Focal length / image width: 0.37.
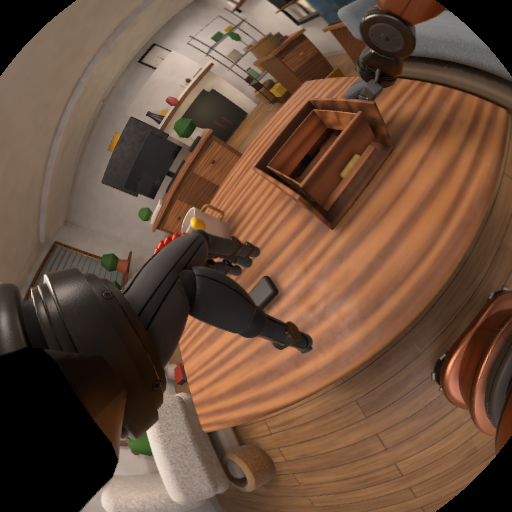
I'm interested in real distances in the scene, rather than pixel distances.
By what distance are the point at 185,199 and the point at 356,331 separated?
8.638 feet

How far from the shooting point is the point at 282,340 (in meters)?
0.103

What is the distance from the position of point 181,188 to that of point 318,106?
94.00 inches

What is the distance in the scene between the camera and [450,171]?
0.548 ft

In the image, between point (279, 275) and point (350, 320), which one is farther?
point (279, 275)

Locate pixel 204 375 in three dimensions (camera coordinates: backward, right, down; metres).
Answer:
(-0.482, -0.158, 0.366)

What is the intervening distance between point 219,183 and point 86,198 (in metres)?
3.396

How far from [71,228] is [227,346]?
5.025 meters

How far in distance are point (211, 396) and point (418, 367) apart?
959mm

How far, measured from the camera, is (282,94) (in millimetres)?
2235

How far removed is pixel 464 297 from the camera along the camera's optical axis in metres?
0.491

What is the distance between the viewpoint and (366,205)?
286 millimetres

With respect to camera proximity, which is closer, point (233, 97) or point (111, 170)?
point (111, 170)

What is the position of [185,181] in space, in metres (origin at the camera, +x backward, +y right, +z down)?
(-2.275, -0.947, -1.000)

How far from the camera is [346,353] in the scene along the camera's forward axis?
242mm

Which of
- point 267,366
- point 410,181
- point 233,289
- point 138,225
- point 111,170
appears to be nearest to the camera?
point 233,289

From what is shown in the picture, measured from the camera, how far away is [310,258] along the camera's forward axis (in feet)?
1.141

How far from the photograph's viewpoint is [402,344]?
68.1 cm

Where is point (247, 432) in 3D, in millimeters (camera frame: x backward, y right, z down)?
(-1128, -74, 1535)

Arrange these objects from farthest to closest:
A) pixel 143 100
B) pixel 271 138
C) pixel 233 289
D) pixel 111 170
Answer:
pixel 143 100 > pixel 111 170 > pixel 271 138 > pixel 233 289

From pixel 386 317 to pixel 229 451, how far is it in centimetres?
168.6

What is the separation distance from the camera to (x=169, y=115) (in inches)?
95.85

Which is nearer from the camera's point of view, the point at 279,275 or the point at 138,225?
the point at 279,275
